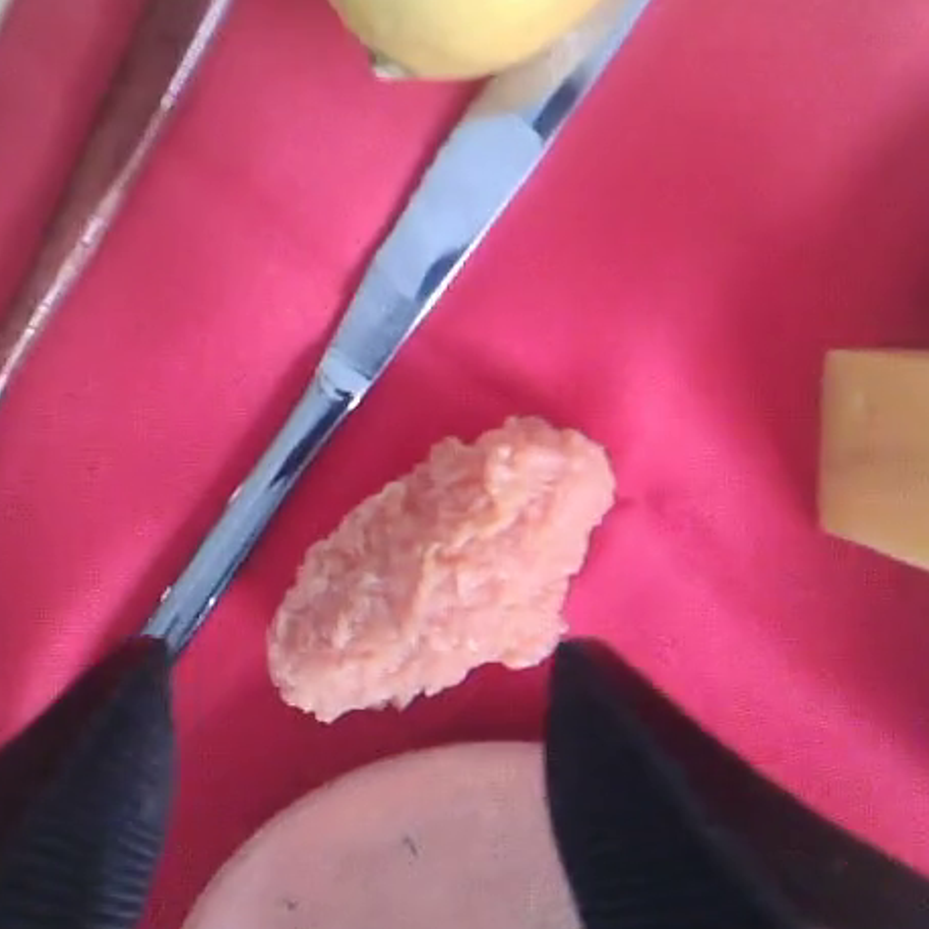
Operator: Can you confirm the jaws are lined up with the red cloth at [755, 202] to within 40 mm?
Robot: No
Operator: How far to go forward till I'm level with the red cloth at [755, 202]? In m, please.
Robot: ~0.081 m
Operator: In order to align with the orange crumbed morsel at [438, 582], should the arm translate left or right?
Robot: Right
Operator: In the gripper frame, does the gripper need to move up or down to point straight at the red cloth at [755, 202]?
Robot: Up
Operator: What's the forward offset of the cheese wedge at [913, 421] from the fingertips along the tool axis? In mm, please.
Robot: ~47 mm
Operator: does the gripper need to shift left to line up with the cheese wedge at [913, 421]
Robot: No
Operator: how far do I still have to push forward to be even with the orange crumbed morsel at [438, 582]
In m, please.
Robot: ~0.054 m
